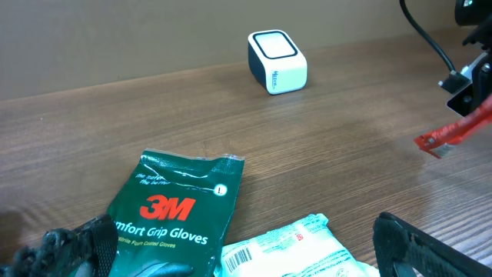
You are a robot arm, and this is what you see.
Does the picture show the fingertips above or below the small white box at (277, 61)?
below
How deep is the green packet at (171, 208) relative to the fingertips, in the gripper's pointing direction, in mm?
132 mm
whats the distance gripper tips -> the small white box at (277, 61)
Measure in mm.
410 mm
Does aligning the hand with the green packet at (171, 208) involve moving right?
no
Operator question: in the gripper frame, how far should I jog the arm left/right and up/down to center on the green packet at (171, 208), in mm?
78 mm to the left / 108 mm down
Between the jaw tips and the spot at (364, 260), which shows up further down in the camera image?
the spot at (364, 260)
